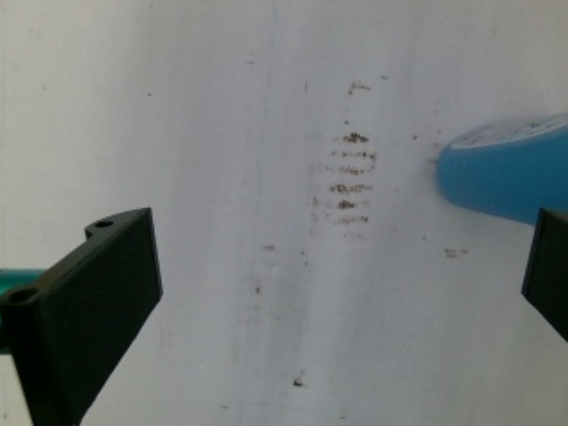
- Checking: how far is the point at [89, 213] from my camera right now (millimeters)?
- The point at [89, 213] has a depth from the camera of 277 millimeters.
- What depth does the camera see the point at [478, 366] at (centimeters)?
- Seen from the camera, the point at [478, 366] lies at a depth of 27 centimeters.
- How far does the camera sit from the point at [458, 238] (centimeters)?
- In camera coordinates, the point at [458, 238] has a depth of 26 centimeters.
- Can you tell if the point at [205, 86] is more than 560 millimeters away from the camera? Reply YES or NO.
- NO
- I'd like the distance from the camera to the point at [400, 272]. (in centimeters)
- The point at [400, 272] lies at roughly 27 centimeters from the camera.
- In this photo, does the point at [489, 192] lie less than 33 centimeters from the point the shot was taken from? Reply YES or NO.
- YES
